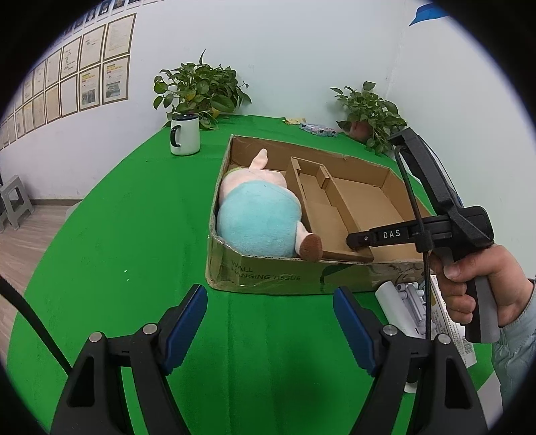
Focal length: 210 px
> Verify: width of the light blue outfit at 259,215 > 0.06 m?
yep
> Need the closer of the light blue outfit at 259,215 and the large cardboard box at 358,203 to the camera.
the light blue outfit
